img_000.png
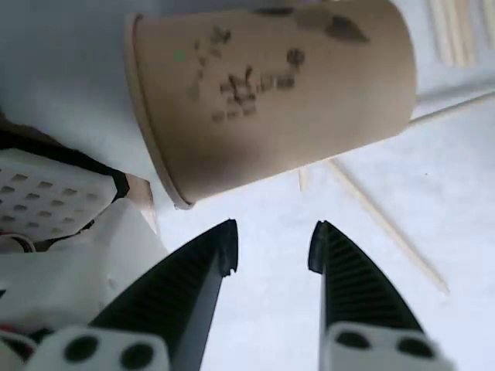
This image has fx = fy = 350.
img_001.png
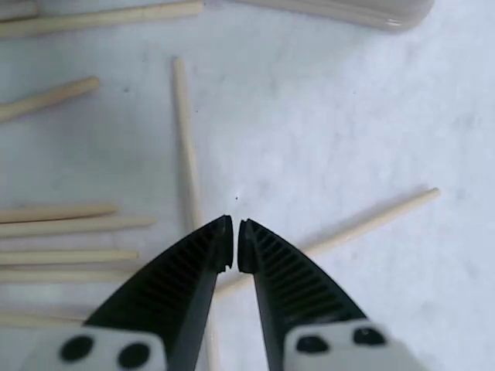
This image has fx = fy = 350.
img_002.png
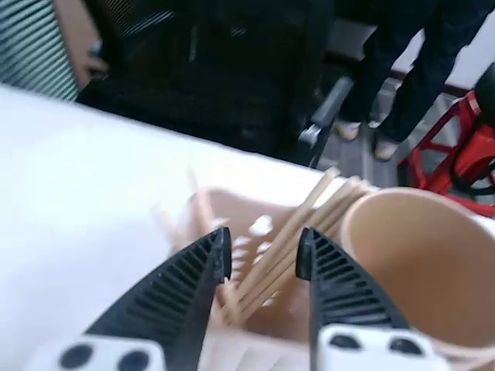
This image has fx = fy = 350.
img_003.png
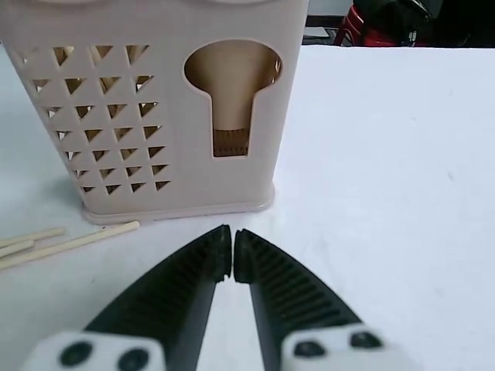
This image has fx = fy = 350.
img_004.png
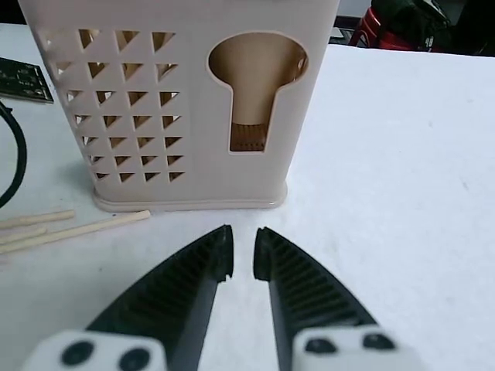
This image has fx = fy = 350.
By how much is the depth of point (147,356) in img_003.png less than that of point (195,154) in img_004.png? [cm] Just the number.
14.2

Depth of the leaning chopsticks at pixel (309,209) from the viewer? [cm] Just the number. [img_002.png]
17.7

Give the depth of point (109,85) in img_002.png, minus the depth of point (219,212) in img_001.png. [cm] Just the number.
58.7

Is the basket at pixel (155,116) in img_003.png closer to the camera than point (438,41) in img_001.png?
no

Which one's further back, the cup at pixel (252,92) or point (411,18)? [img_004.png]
point (411,18)

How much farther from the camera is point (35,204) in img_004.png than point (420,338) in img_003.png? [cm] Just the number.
3.4

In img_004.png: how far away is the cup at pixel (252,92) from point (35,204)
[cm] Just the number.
17.2

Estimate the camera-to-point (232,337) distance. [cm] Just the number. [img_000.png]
22.8

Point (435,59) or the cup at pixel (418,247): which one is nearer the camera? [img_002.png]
cup at pixel (418,247)

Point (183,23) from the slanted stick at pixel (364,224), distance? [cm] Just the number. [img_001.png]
11.9

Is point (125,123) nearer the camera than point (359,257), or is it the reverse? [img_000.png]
point (359,257)

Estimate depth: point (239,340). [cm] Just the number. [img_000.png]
23.0

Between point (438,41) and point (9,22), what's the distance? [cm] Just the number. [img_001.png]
18.8

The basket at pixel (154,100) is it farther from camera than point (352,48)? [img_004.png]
no

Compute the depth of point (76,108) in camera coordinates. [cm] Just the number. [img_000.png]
16.5

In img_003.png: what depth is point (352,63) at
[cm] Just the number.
41.9

